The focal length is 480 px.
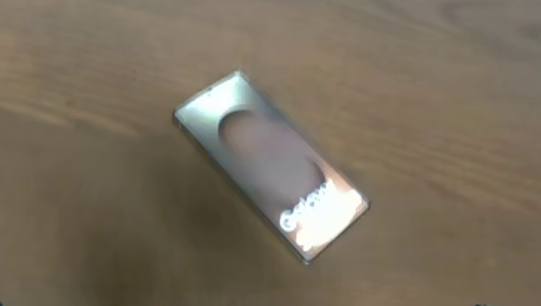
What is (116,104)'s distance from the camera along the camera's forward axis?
0.39 meters

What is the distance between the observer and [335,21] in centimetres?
50.6

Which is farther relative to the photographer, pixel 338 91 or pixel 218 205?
pixel 338 91

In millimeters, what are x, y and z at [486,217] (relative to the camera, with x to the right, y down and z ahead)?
(183, 55, 421)

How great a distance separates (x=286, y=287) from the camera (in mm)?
343

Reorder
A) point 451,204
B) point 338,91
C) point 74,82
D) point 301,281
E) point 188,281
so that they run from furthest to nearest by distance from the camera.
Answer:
point 338,91
point 451,204
point 74,82
point 301,281
point 188,281

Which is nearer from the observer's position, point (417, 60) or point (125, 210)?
point (125, 210)

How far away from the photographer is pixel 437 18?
1.806ft

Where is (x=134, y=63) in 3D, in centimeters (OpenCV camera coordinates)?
(-11.9, -7.8, 41.3)

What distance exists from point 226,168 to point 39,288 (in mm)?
157

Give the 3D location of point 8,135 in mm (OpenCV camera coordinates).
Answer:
(-197, -13, 347)

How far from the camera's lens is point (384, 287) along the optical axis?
36.3cm

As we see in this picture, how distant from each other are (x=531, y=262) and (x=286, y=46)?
0.929ft

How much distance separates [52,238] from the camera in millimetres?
317

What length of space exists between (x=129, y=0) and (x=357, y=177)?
268 mm

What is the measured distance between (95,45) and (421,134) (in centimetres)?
30.4

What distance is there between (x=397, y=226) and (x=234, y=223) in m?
0.13

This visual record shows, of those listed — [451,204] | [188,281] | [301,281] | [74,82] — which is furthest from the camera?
[451,204]

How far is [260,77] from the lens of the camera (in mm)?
440

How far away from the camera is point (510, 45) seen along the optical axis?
558 mm

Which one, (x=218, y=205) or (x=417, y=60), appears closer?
(x=218, y=205)

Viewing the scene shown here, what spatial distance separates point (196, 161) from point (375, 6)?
0.28 metres

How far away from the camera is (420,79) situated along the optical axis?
0.49 meters
